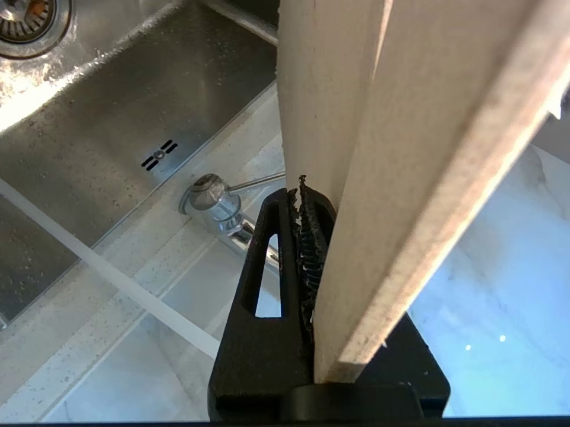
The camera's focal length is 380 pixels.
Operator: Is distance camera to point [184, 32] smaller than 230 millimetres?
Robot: no
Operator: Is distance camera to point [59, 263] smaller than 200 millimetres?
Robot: no
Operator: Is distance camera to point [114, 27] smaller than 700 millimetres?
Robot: yes
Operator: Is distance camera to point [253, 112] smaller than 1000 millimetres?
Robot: yes
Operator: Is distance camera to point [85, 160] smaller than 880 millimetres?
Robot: yes
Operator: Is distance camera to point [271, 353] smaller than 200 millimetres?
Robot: yes
